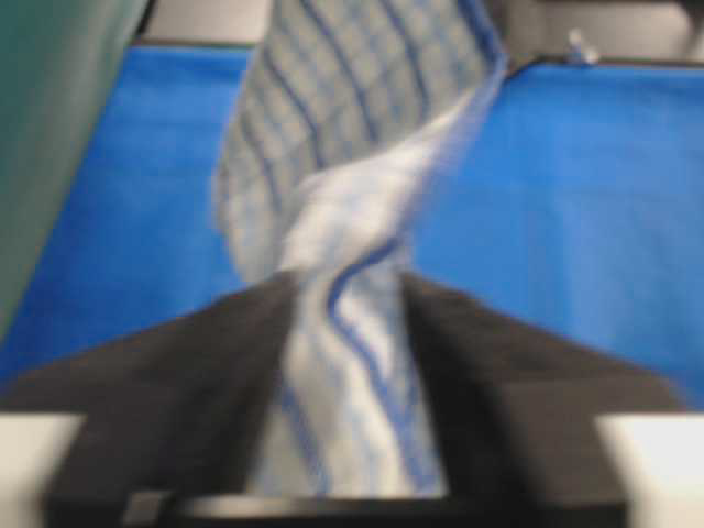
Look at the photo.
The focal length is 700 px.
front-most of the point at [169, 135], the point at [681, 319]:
The point at [681, 319].
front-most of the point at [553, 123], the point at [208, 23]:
The point at [553, 123].
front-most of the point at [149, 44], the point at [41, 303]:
The point at [41, 303].
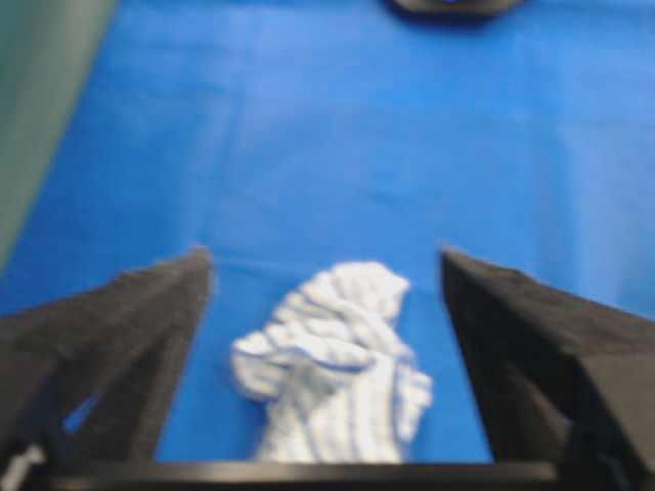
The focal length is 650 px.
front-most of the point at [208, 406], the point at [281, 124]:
The point at [208, 406].
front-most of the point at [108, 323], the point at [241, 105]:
The point at [108, 323].
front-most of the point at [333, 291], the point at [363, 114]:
The point at [333, 291].
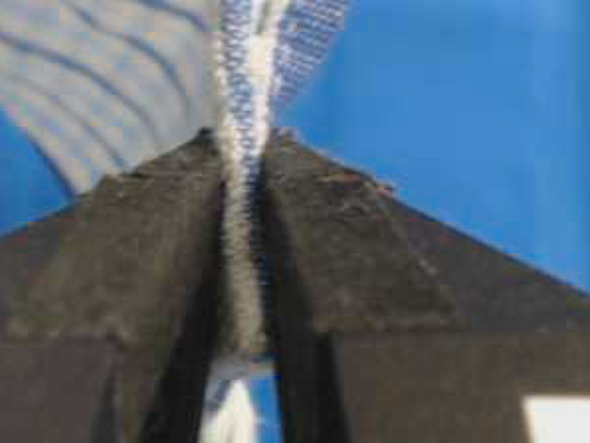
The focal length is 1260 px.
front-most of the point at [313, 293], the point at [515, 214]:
The point at [313, 293].
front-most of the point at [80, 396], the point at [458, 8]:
The point at [80, 396].
